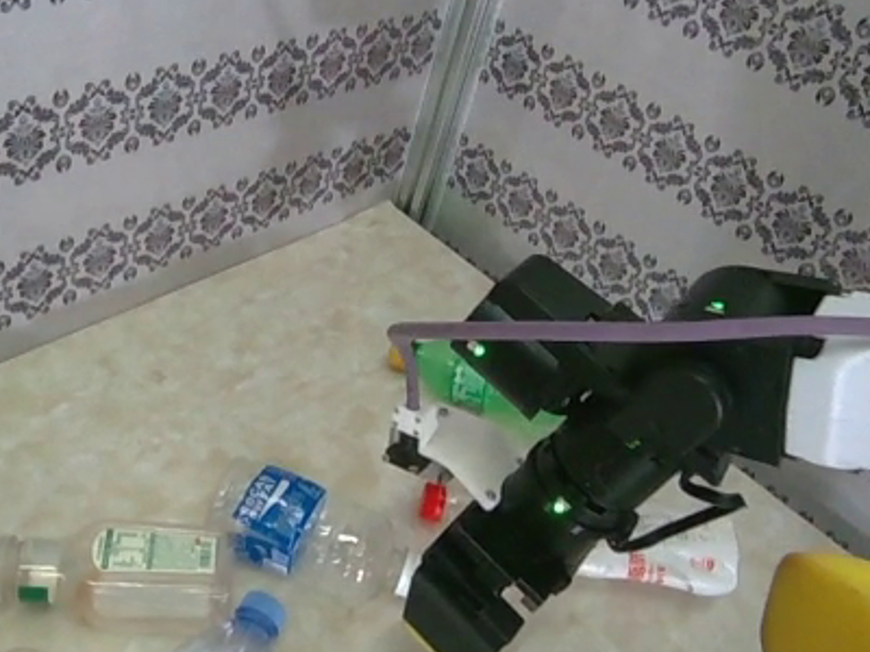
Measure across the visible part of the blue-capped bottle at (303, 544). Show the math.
Actual size ≈ 6.3 cm
Endpoints: (291, 575), (327, 491)
Size in pixels = √((327 − 291)² + (575 − 491)²) = 91 px
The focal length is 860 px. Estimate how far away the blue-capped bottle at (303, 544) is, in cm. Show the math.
Depth = focal length × actual size / size in pixels = 860 × 6.3 / 91 = 59.5 cm
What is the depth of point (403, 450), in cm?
49.3
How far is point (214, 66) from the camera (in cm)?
69.1
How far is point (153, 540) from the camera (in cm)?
55.0
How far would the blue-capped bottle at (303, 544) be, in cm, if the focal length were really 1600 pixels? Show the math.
Depth = focal length × actual size / size in pixels = 1600 × 6.3 / 91 = 110.8 cm
